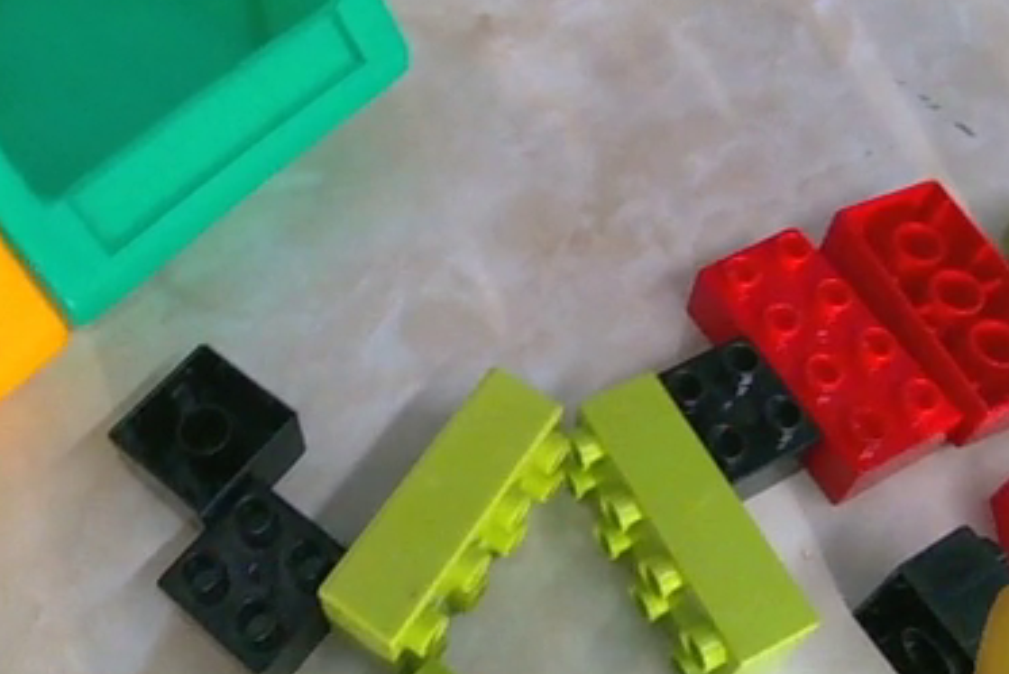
Tell me: right or left, which way does the lime brick near [712, 583] have to move to be centred across the width of the photo? Return JSON.
=> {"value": "left"}
The lime brick near [712, 583] doesn't move. Which direction in the frame, up or down, does the red lego near [772, 293] have to travel to reach it? Return JSON.
=> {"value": "down"}
right or left: to end up in the horizontal centre of the frame, which way does the red lego near [772, 293] move? Return JSON.
=> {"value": "left"}
